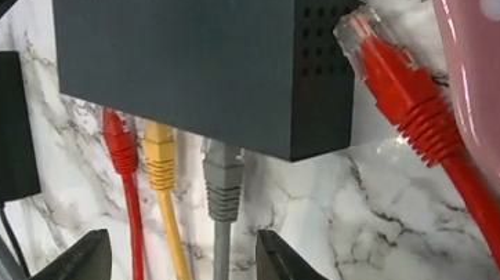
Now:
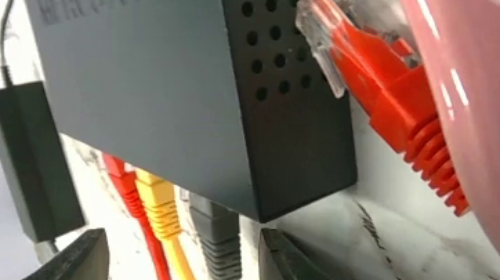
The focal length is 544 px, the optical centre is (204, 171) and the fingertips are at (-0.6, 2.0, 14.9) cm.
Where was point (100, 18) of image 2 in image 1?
[150, 1]
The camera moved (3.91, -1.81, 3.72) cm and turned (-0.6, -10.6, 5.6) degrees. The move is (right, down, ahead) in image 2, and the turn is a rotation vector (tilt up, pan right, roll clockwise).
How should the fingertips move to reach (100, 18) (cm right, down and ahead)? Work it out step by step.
In image 1: (150, 1)
Lens distortion: small
Without the rotation = (150, 1) rotated by (0.6, 10.6, -5.6) degrees = (234, -3)
Disparity in x = 234 - 100 = 134 px
Pixels from centre = 234 - 204 = 30 px
Depth = (focal length · move right - pixels from centre · move ahead) / disparity = (544 · 3.91 - 30 · 3.72) / 134 = (2127.04 - 111.6) / 134 = 2015.44 / 134 = 15.0 cm
Right of the camera = (x - centre x) · depth / focal length = (100 - 204) · 15.0 / 544 = -2.9 cm
Down from the camera = (y - centre y) · depth / focal length = (18 - 171) · 15.0 / 544 = -4.2 cm
From the fingertips = (right, down, depth) - fingertips = (-2.9, -4.2, 15.0) - (-0.6, 2.0, 14.9) = (-2.3, -6.2, 0.1) cm
Would closing now pinch that exact spot? no
